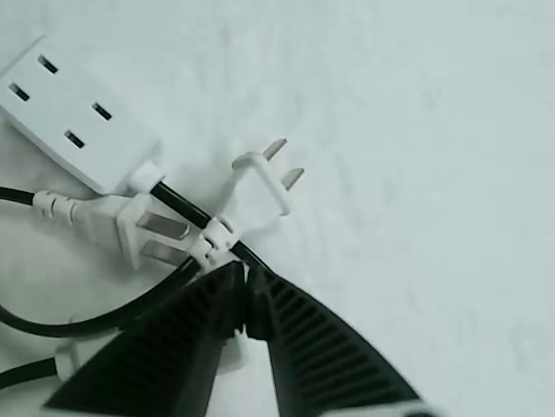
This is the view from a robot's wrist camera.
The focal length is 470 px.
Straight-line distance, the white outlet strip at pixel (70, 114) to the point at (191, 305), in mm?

Approximately 72 mm

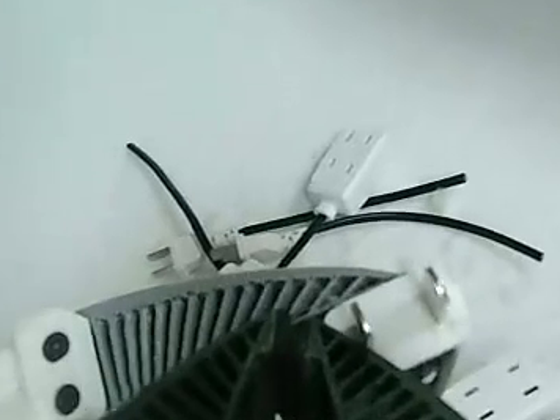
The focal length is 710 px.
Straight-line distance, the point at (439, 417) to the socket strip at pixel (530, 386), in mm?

Approximately 221 mm

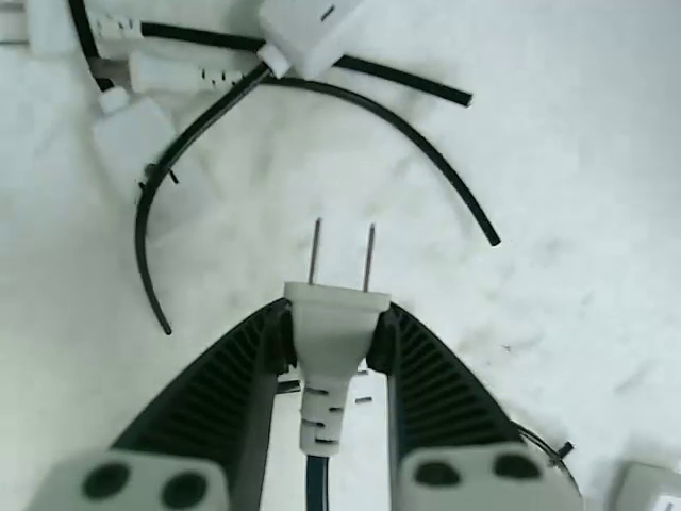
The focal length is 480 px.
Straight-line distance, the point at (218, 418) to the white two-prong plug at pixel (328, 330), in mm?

Approximately 45 mm

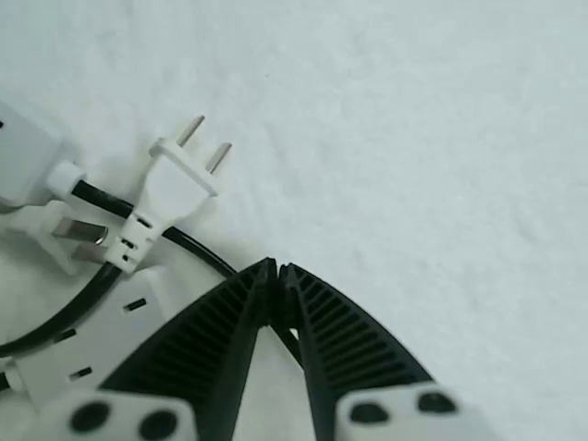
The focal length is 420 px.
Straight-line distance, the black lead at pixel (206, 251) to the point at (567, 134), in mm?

Approximately 132 mm

